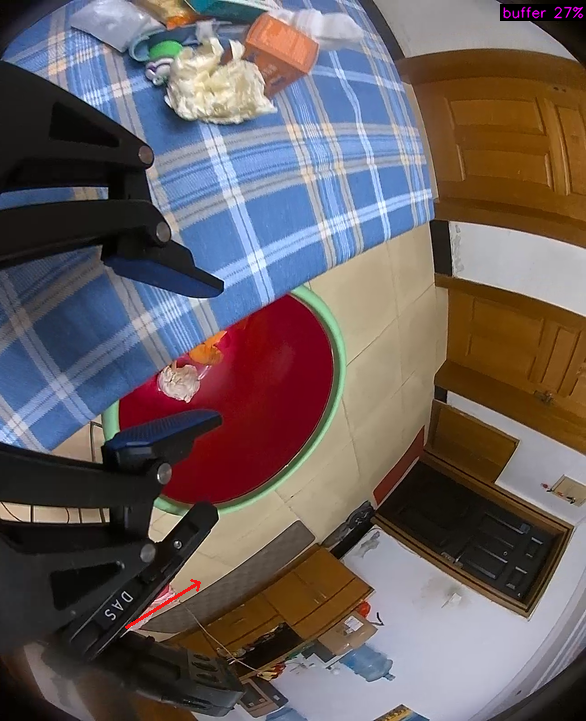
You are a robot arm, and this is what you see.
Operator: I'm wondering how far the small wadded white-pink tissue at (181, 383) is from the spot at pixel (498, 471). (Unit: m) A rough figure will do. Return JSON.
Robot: {"value_m": 2.68}
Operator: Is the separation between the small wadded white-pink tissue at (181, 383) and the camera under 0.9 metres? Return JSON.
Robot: {"value": true}
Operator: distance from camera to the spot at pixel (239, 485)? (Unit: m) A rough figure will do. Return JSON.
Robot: {"value_m": 0.29}
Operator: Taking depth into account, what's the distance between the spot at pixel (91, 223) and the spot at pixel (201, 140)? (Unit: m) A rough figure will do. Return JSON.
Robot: {"value_m": 0.13}
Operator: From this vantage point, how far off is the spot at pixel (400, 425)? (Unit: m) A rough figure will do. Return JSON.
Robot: {"value_m": 1.86}
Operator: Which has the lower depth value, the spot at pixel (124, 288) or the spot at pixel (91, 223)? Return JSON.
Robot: {"value": "spot at pixel (91, 223)"}
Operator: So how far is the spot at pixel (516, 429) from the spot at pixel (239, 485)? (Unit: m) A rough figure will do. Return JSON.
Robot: {"value_m": 2.20}
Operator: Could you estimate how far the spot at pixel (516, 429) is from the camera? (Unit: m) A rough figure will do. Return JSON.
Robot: {"value_m": 1.51}
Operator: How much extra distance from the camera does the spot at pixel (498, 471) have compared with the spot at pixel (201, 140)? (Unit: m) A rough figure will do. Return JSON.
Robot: {"value_m": 1.67}
